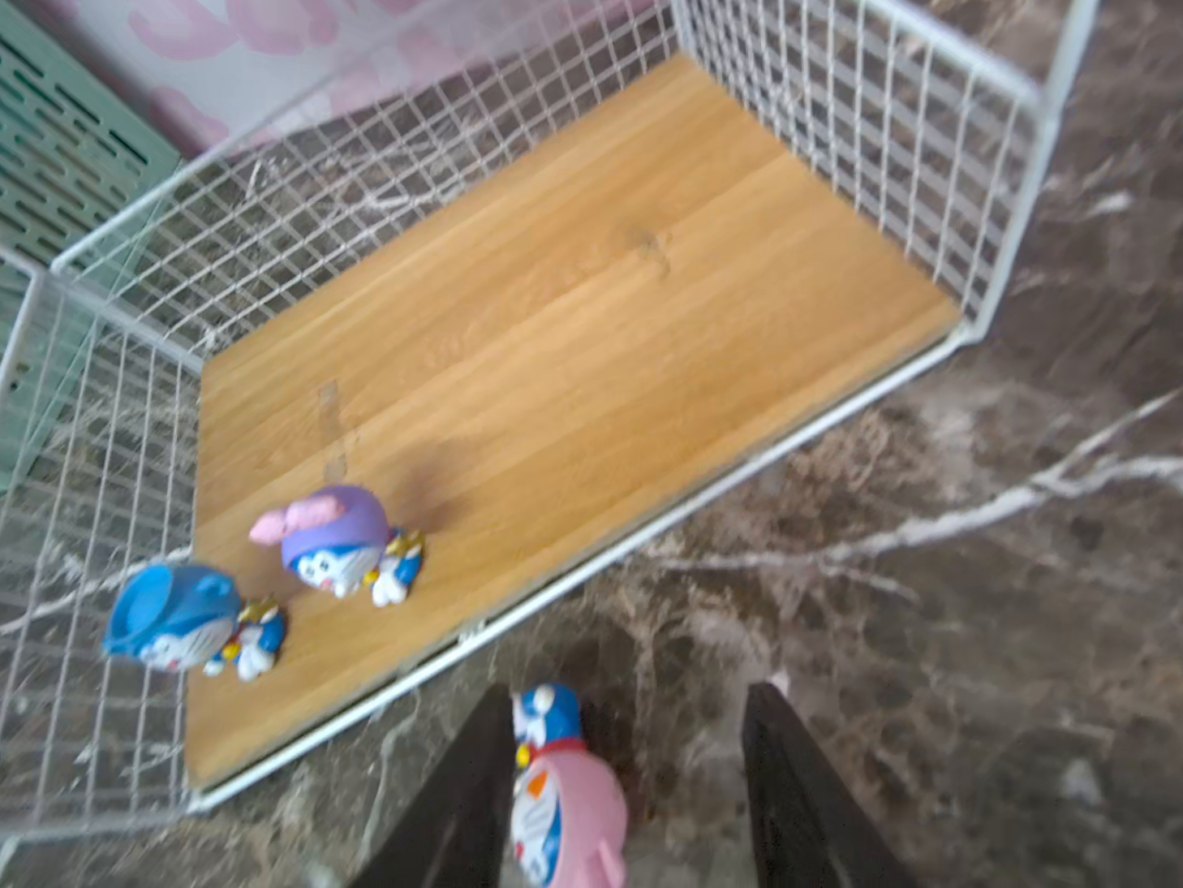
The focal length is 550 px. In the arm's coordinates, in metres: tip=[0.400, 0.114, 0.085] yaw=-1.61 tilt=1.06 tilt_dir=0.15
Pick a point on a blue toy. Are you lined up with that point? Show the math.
Blue toy: at (184, 621)
Going straight down, the gripper lands at: (706, 739)
Gap right in the picture: about -0.143 m
Gap up in the picture: about 0.026 m
Picture right, in the arm's axes = (cos(yaw), sin(yaw)) = (cos(-1.61), sin(-1.61)) = (-0.039, -0.999)
Picture up, in the arm's axes = (-sin(yaw), cos(yaw)) = (0.999, -0.039)
Move = gap right * picture right + gap up * picture up = -0.143 * (-0.039, -0.999) + 0.026 * (0.999, -0.039) = (0.032, 0.142) m
New position = tip + move = (0.400, 0.114) + (0.032, 0.142) = (0.432, 0.256) m
Length of the move = sqrt(0.032^2 + 0.142^2) = 0.146 m
Lined up (within 0.02 m)? 0.146 >= 0.02, so no
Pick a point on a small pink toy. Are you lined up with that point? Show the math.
Small pink toy: at (341, 547)
Going straight down, the gripper lands at: (706, 739)
Gap right in the picture: about -0.093 m
Gap up in the picture: about 0.043 m
Picture right, in the arm's axes = (cos(yaw), sin(yaw)) = (cos(-1.61), sin(-1.61)) = (-0.039, -0.999)
Picture up, in the arm's axes = (-sin(yaw), cos(yaw)) = (0.999, -0.039)
Move = gap right * picture right + gap up * picture up = -0.093 * (-0.039, -0.999) + 0.043 * (0.999, -0.039) = (0.047, 0.091) m
New position = tip + move = (0.400, 0.114) + (0.047, 0.091) = (0.447, 0.205) m
Length of the move = sqrt(0.047^2 + 0.091^2) = 0.102 m
Lined up (within 0.02 m)? 0.102 >= 0.02, so no
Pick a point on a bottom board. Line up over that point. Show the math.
Bottom board: at (649, 299)
Going straight down, the gripper lands at: (706, 739)
Gap right in the picture: about -0.008 m
Gap up in the picture: about 0.136 m
Picture right, in the arm's axes = (cos(yaw), sin(yaw)) = (cos(-1.61), sin(-1.61)) = (-0.039, -0.999)
Picture up, in the arm's axes = (-sin(yaw), cos(yaw)) = (0.999, -0.039)
Move = gap right * picture right + gap up * picture up = -0.008 * (-0.039, -0.999) + 0.136 * (0.999, -0.039) = (0.136, 0.003) m
New position = tip + move = (0.400, 0.114) + (0.136, 0.003) = (0.536, 0.117) m
Length of the move = sqrt(0.136^2 + 0.003^2) = 0.136 m
Lined up already (within 0.02 m)? 0.136 >= 0.02, so no
